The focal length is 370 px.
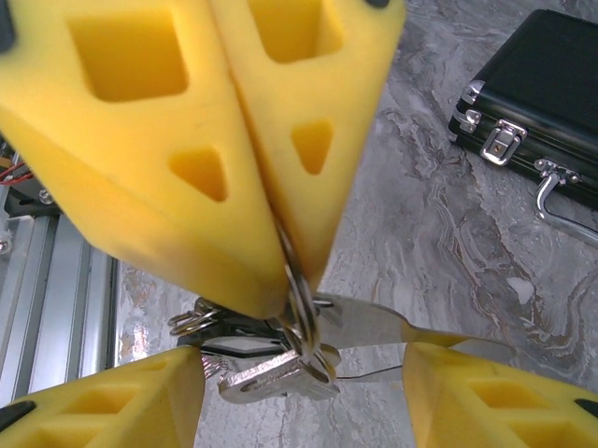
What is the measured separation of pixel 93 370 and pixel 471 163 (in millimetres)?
354

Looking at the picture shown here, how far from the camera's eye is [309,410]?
0.221m

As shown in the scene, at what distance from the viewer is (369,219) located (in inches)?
12.10

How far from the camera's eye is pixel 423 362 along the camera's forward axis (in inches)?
3.12

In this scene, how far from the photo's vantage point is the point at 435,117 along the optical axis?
1.279 ft

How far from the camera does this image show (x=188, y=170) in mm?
38

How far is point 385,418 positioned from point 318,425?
0.041 m

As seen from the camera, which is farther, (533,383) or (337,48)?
(533,383)

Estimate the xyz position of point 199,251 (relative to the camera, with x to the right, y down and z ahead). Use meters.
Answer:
(-0.011, 0.003, 0.040)

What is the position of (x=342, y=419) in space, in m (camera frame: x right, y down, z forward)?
(0.025, 0.118, 0.218)

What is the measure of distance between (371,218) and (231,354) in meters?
0.221

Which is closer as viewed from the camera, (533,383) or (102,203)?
(102,203)

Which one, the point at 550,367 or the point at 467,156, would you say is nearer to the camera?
the point at 550,367

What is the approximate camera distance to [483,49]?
477mm

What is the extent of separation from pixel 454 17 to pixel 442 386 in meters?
0.601

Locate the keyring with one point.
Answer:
(304,313)

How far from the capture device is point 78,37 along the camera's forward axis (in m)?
0.037

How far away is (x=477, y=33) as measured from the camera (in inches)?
19.75
